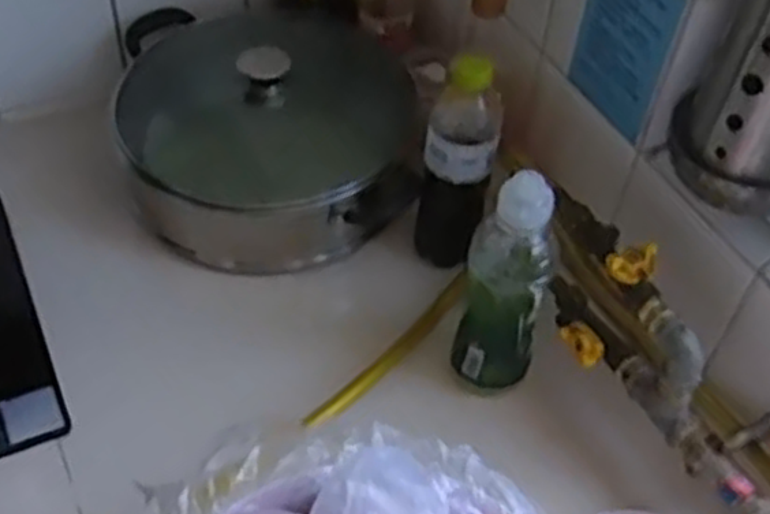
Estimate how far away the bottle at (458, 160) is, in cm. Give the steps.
Edge pixels: (480, 56), (433, 265)
Actual span: about 20.2 cm
Span in pixels = sqrt((480 - 433)^2 + (265 - 56)^2) = 214 px
Focal length: about 940 px
Depth = focal length * actual span / span in pixels = 940 * 20.2 / 214 = 88.7 cm
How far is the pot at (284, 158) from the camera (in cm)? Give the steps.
Edge pixels: (114, 133), (418, 133)
Actual span: about 32.1 cm
Span in pixels = 418 - 114 = 304 px
Depth = focal length * actual span / span in pixels = 940 * 32.1 / 304 = 99.3 cm
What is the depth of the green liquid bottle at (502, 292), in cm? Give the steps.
Edge pixels: (534, 169), (479, 388)
Actual span: about 18.6 cm
Span in pixels = sqrt((534 - 479)^2 + (388 - 169)^2) = 226 px
Depth = focal length * actual span / span in pixels = 940 * 18.6 / 226 = 77.4 cm
